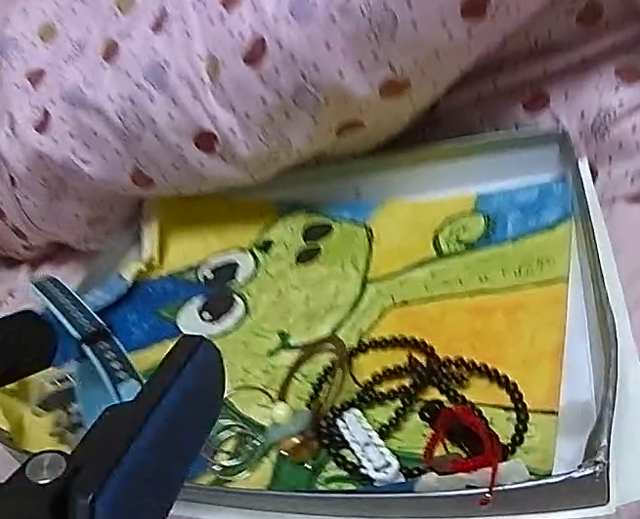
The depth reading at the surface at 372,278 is 369 mm.
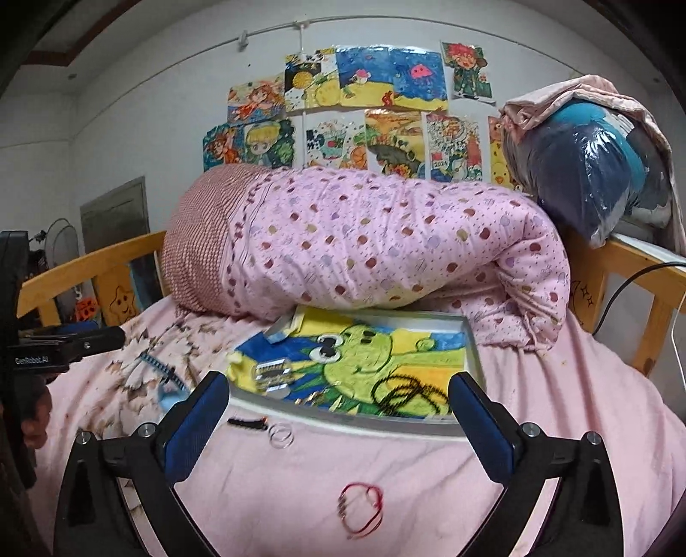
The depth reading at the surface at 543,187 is 390 mm.
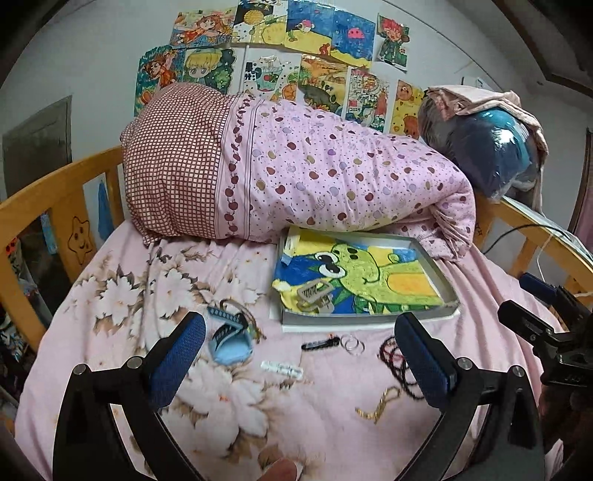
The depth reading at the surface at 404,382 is 254 mm.
